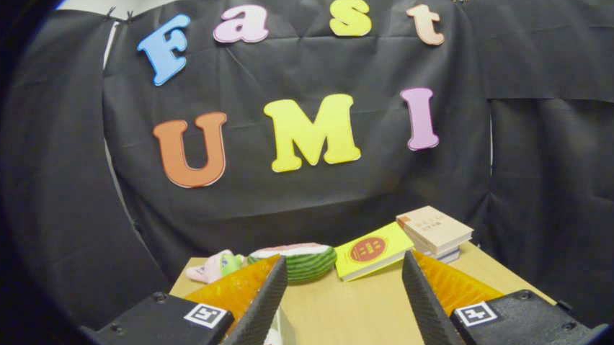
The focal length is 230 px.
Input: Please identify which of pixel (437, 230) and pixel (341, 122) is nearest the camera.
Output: pixel (437, 230)
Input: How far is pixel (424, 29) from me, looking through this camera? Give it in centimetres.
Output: 78.5 cm
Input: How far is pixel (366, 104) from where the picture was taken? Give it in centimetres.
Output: 85.7 cm
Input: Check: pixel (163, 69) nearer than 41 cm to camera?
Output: no
